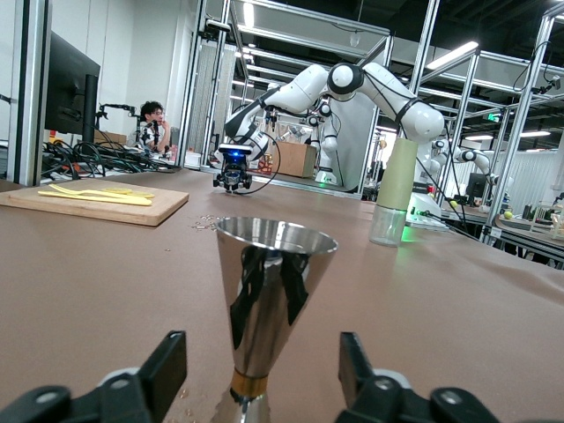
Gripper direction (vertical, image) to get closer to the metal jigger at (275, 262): up.
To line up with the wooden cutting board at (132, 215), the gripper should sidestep left.
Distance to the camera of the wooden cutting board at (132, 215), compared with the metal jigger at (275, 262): farther.
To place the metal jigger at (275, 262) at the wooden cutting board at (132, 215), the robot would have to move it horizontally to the left in the image.
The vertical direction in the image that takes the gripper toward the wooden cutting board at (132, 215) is up.
